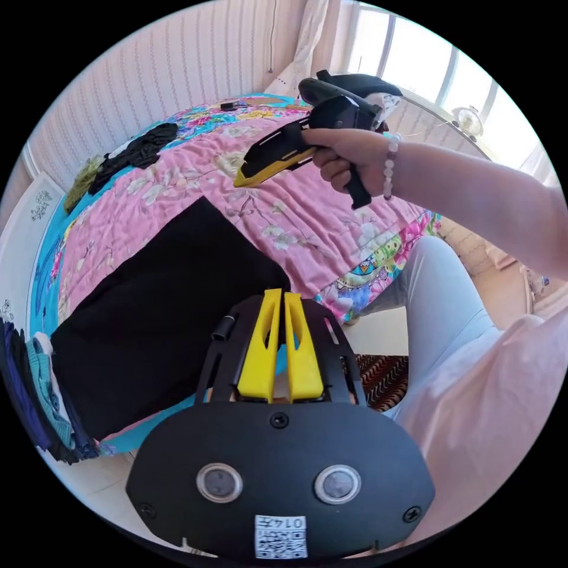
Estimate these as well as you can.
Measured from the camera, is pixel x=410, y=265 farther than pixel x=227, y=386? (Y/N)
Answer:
Y
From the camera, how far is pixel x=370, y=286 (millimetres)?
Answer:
370
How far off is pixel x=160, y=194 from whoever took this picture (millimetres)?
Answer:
364
